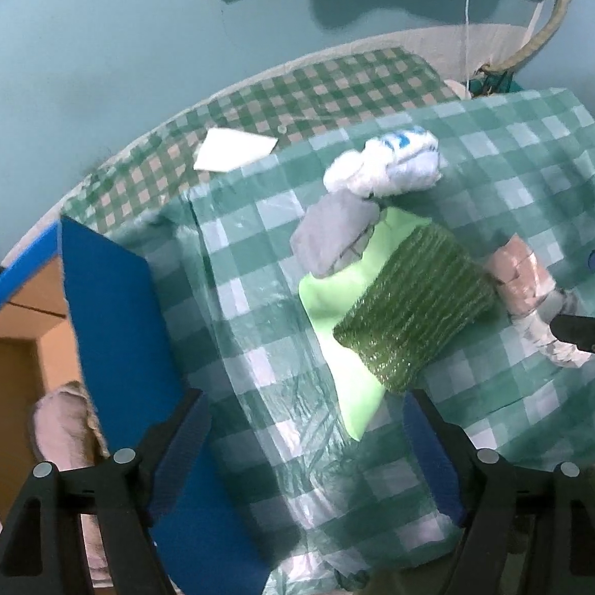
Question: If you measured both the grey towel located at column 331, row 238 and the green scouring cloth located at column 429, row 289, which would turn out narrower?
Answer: the grey towel

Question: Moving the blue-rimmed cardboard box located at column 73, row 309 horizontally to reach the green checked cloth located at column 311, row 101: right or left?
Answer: right

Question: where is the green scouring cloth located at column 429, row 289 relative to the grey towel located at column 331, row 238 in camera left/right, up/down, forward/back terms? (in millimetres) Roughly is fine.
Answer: 66mm right, 34mm down, 9mm back

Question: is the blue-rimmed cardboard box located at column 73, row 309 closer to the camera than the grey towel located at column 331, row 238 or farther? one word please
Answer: closer

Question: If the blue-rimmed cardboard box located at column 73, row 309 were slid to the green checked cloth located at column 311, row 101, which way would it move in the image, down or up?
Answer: up

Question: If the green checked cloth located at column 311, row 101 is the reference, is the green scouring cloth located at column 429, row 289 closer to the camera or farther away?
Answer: closer

